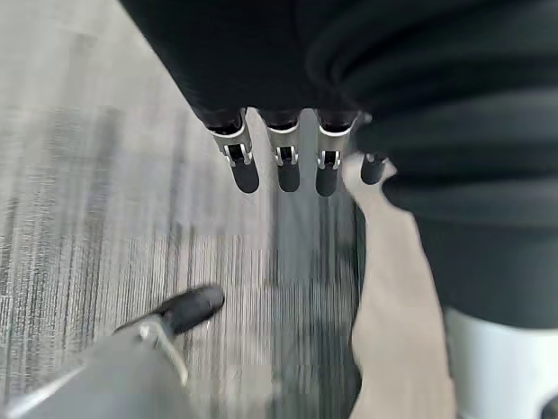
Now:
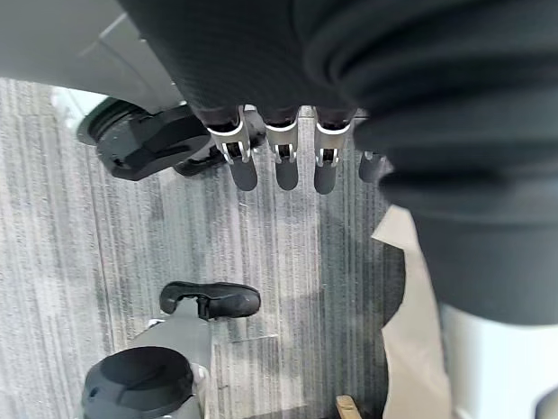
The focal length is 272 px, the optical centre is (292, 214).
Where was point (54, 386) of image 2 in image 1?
out of view
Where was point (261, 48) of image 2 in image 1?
on the gripper
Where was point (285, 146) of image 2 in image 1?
on the gripper
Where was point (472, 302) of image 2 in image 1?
on the gripper
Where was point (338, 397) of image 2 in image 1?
out of view
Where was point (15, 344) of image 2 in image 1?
out of view
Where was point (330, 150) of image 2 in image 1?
on the gripper
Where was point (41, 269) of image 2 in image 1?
out of view
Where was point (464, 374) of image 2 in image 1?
on the gripper
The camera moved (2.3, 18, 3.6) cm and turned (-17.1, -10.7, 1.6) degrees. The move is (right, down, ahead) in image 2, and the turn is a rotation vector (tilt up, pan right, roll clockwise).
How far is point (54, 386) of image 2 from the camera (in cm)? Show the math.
In image 1: out of view, so can't triangulate
Depth ≈ 56.4 cm
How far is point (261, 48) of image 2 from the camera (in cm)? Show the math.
In image 1: it moves with the camera, so can't triangulate
Depth ≈ 6.4 cm
